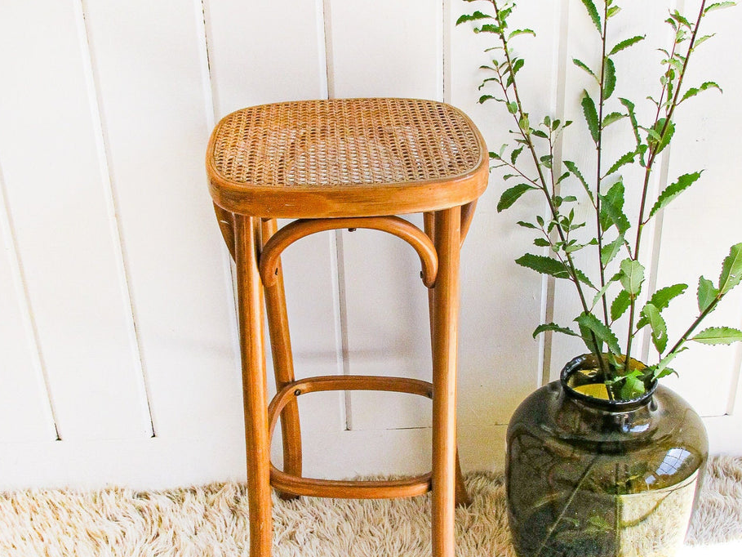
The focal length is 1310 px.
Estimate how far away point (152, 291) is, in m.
2.11
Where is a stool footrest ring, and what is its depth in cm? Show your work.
Pixel: (345, 484)
Edges: (317, 375), (373, 499)
Size in the image = √((373 − 317)² + (499 − 375)²) = 136 px
Real size ≈ 19.9 cm
Distance = focal length × real size ÷ size in the image = 1310 × 19.9 ÷ 136 = 191.7 cm
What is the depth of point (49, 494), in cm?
225.3
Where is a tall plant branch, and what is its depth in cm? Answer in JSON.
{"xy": [668, 81], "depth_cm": 191.8}
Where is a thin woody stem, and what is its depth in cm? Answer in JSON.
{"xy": [513, 82], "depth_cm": 192.7}
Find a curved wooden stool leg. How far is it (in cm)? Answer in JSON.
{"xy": [445, 423], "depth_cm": 183.9}
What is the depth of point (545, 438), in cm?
197.5
